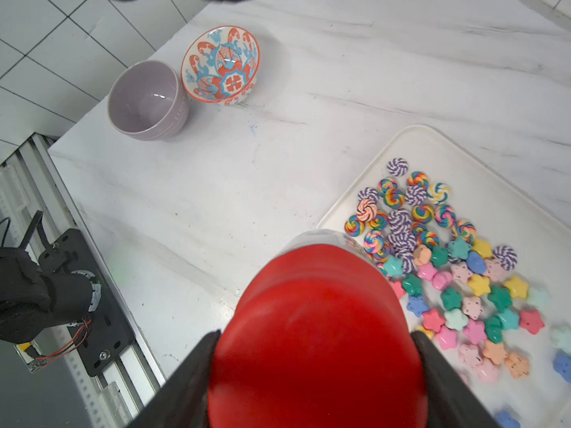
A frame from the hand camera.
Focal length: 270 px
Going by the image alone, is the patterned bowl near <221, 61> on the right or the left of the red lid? left
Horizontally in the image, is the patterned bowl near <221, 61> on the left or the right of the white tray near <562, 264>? left
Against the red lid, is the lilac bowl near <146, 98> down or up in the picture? up
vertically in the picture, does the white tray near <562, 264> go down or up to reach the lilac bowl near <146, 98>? up
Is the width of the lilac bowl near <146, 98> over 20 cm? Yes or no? No.
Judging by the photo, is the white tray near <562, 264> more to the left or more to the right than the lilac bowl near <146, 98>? right
